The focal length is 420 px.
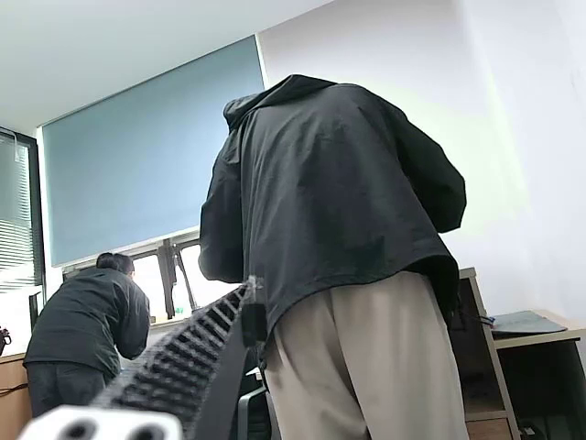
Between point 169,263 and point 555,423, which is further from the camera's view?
point 169,263

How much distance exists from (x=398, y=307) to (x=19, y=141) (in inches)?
127.46

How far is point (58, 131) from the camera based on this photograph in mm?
2944

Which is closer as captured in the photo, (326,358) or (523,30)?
(326,358)

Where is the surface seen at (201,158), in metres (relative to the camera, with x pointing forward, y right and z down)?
(2.436, -0.472, -0.330)

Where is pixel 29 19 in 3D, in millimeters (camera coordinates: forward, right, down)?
(2119, -1288, -992)

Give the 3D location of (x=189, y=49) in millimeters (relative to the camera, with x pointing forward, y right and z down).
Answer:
(2459, -550, -966)

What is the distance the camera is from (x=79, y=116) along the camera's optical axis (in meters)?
2.875

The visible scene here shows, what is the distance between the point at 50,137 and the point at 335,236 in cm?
297.4

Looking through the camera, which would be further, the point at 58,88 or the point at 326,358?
the point at 58,88

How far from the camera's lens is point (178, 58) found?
8.232ft

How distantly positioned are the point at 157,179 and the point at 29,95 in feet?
3.366

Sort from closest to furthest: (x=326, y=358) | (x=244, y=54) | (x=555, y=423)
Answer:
(x=326, y=358)
(x=555, y=423)
(x=244, y=54)

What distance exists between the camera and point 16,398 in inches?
56.24

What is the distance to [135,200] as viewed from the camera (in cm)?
260.3

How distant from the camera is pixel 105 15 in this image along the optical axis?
2154mm

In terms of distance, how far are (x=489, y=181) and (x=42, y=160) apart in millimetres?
2873

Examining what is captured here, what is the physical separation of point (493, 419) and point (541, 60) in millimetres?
1412

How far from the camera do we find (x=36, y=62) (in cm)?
241.2

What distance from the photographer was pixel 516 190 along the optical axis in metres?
1.761

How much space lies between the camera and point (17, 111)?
282.2 cm

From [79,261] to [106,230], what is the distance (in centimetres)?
29.3

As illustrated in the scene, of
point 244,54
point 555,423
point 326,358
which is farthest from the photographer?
point 244,54
